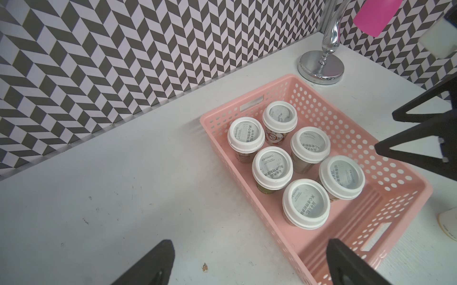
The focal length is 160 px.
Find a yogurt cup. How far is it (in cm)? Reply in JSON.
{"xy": [272, 163], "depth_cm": 28.2}
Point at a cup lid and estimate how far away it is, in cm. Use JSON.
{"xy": [341, 175], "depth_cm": 27.7}
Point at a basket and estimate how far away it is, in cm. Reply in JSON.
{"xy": [369, 221], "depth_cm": 29.4}
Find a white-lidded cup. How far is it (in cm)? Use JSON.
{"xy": [310, 141], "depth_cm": 31.2}
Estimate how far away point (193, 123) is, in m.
0.41
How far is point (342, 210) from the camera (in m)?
0.31
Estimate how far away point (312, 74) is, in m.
0.51
